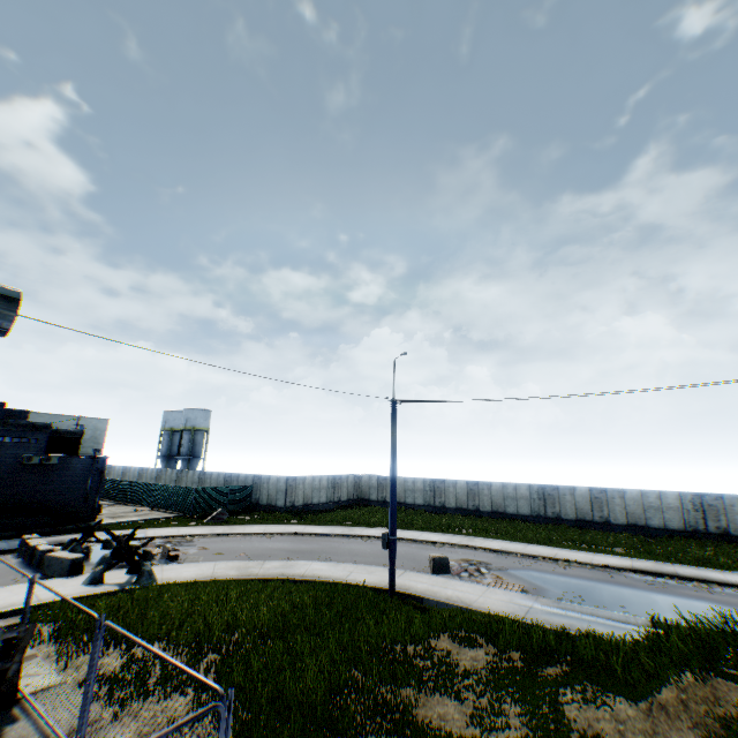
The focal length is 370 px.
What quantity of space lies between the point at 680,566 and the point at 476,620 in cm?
1691

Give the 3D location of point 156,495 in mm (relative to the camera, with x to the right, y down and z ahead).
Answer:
(-21008, 12468, 36438)

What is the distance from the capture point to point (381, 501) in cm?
4338

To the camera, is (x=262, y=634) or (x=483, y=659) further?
(x=262, y=634)

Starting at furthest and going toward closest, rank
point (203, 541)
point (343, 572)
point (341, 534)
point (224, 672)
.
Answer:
point (341, 534), point (203, 541), point (343, 572), point (224, 672)

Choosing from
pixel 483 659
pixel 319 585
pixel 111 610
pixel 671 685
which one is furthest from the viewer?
pixel 319 585

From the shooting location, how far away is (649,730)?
258 inches

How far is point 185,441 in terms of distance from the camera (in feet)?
190

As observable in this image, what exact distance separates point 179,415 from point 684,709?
67.1 metres

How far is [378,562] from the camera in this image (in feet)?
65.3

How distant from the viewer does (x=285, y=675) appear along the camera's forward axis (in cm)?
845

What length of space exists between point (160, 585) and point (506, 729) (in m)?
13.7

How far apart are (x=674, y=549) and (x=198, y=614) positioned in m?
28.0

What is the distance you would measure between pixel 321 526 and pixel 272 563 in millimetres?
11026

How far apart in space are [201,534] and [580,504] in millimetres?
30785

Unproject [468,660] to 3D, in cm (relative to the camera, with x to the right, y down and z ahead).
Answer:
(248, 722, 916)

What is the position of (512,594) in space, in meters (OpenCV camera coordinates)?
(5.80, 9.11, 14.91)

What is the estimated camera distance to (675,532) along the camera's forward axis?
93.5 feet

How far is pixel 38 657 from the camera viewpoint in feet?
30.7

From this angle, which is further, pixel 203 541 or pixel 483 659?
pixel 203 541

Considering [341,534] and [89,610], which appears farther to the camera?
[341,534]

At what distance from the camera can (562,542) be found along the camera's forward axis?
2512 cm

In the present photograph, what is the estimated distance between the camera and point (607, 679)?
25.3 feet
